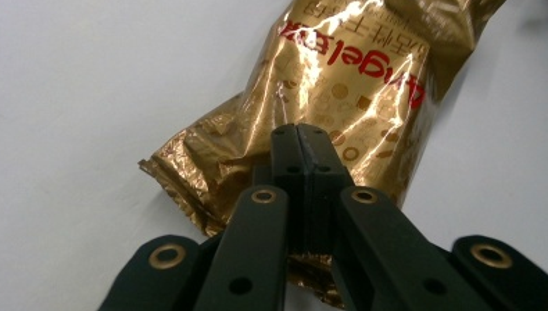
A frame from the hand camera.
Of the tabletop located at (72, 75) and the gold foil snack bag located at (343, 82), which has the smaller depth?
gold foil snack bag

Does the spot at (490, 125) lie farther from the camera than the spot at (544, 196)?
yes

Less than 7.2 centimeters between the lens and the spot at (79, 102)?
no

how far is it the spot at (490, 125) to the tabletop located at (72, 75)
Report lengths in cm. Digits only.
21.8

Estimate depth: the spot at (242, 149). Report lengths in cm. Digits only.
10.2

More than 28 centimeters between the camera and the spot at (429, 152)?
no

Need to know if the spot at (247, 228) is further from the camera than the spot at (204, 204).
no

